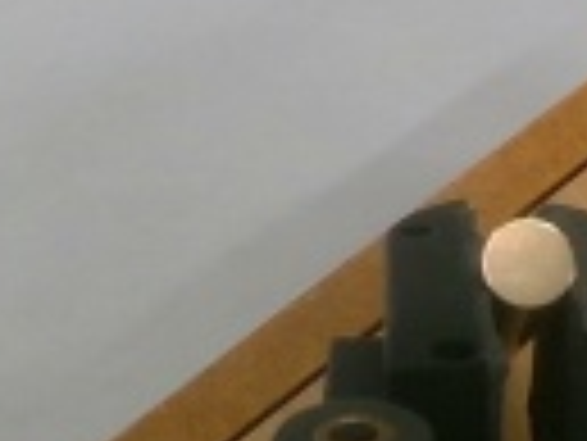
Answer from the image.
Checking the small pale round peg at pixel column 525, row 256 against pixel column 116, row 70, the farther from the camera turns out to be pixel column 116, row 70.
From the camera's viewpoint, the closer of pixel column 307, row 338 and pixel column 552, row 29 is pixel column 307, row 338.
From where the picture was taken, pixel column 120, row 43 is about 8.0 in away.
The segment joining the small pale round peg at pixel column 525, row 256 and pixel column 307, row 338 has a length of 2.2 in.
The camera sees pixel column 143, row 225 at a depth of 7.1 in.
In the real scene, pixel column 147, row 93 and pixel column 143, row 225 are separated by 1.2 in, point to point.
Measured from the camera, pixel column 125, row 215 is 7.1 in away.
